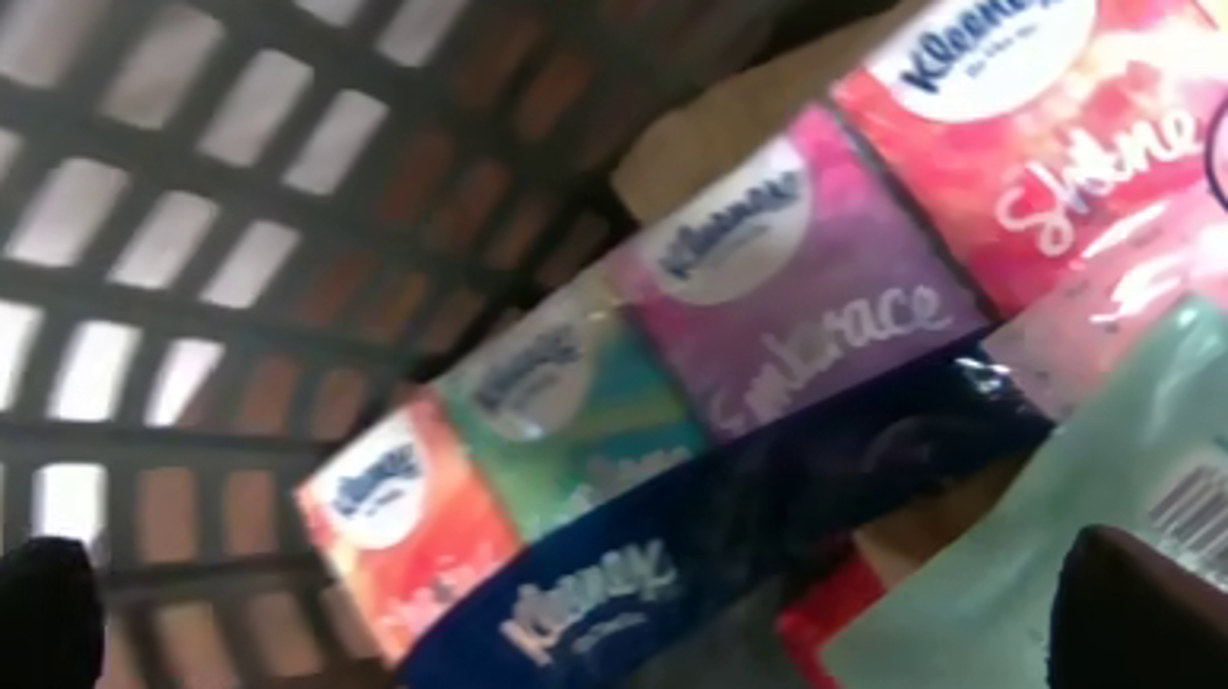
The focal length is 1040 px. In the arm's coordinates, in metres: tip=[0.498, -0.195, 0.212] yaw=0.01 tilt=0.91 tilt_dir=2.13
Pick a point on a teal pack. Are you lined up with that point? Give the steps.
Teal pack: pixel (563, 401)
Going straight down, the gripper lands at: (872, 570)
Offset right in the image ≈ -0.051 m
Offset up in the image ≈ 0.032 m
Image right, in the arm's axes = (cos(yaw), sin(yaw)) = (cos(0.01), sin(0.01)) = (1.000, 0.010)
Image up, in the arm's axes = (-sin(yaw), cos(yaw)) = (-0.010, 1.000)
Move = offset right · image right + offset up · image up = -0.051 · (1.000, 0.010) + 0.032 · (-0.010, 1.000) = (-0.051, 0.031) m
New position = tip + move = (0.498, -0.195) + (-0.051, 0.031) = (0.447, -0.164) m
Distance to move = √((-0.051)² + 0.031²) = 0.060 m
Lined up (within 0.02 m)? 0.060 ≥ 0.02, so no
